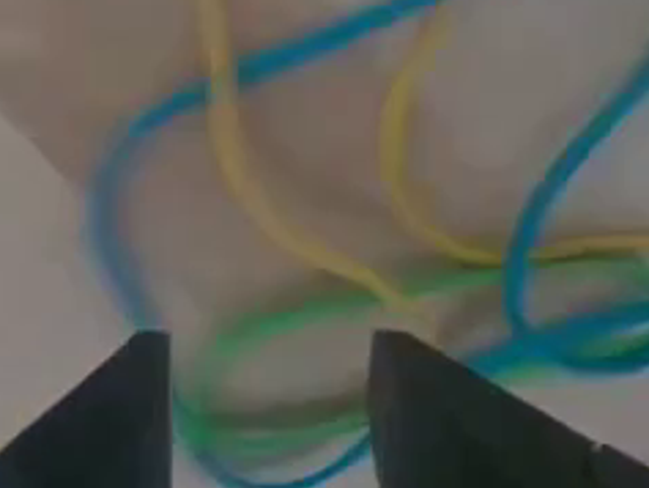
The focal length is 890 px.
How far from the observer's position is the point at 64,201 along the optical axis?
135 mm

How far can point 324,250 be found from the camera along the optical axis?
0.141 meters

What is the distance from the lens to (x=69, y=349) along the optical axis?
0.142 m

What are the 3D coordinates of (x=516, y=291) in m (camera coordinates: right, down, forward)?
(0.029, 0.008, 0.148)

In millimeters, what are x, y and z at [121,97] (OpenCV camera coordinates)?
(-31, -22, 131)

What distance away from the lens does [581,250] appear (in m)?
0.148

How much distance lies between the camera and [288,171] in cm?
13.8

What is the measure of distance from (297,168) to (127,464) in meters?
0.064

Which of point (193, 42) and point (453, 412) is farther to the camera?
point (193, 42)

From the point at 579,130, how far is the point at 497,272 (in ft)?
0.081

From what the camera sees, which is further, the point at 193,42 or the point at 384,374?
the point at 193,42

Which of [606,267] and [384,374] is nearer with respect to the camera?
[384,374]

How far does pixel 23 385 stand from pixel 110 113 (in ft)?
0.157

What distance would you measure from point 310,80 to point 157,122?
0.93 inches

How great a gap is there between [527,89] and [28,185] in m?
0.076

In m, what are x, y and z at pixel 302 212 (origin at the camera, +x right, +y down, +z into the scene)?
(-0.004, -0.005, 0.140)

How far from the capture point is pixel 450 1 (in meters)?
0.134

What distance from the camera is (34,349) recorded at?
5.55 inches

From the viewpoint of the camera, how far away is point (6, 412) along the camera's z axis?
14.4cm

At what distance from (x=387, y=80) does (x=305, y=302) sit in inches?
1.45

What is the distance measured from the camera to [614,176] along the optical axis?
145 millimetres
